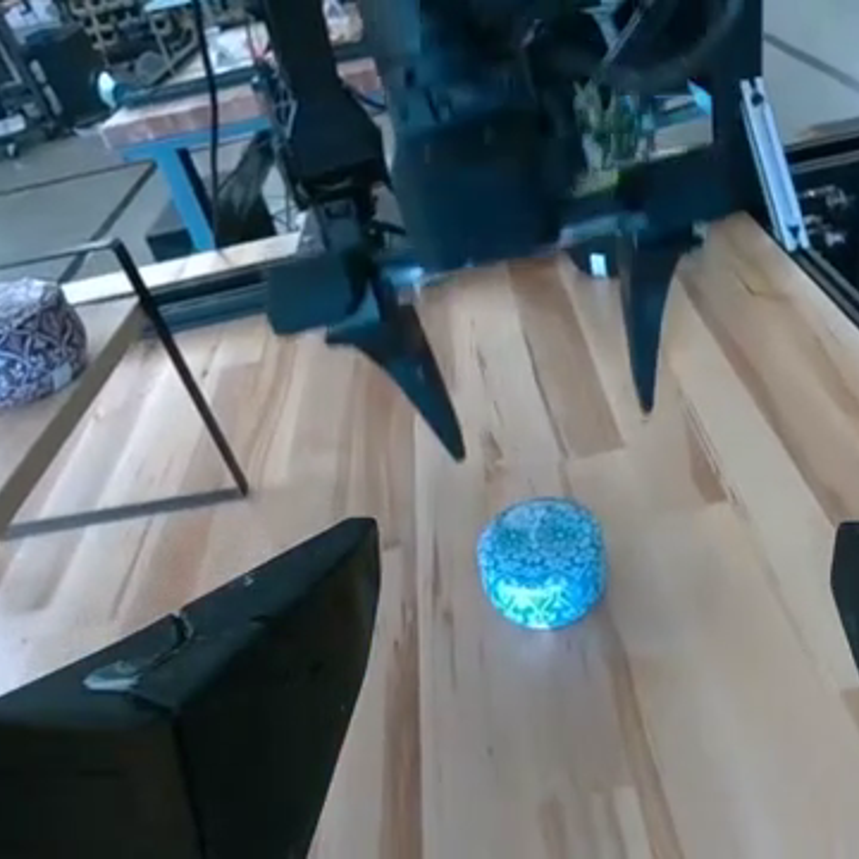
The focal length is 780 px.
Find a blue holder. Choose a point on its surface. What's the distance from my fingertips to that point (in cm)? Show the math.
Where the fingertips would meet: at (611, 570), depth ≈ 11.0 cm
Blue holder: at (540, 566), depth ≈ 36.7 cm
Ahead = object depth - fingertip depth = 36.7 - 11.0 = 25.7 cm
Right of the fingertips ≈ -1.0 cm
Down from the fingertips ≈ 4.3 cm
Distance = sqrt(ahead^2 + right^2 + down^2) = sqrt(25.7^2 + (-1.0)^2 + 4.3^2) = 26.1 cm
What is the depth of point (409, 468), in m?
0.51
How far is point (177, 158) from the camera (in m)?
1.66
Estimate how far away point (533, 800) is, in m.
0.32
